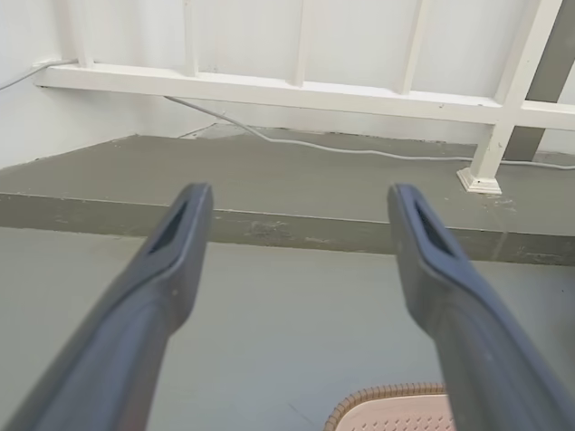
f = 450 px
> Estimate depth: the spot at [567, 158]. Give it in cm. Tell me briefly.
105.4 cm.
> How far away does the spot at [236, 256] sit from the point where this was shot, in cm? Tell me briefly.
Roughly 79.9 cm.
> Compared to the spot at [272, 369], how much farther from the lens is the spot at [191, 80], in cm? Tell me briefly.
Around 12.5 cm, I think.
> Tell me the distance between the spot at [191, 80] and the spot at [272, 369]. Give it in cm. Tell me briefly.
It's about 49.7 cm.
> Depth to the spot at [286, 44], please. Give it in cm. Tell me briefly.
Close to 97.6 cm.
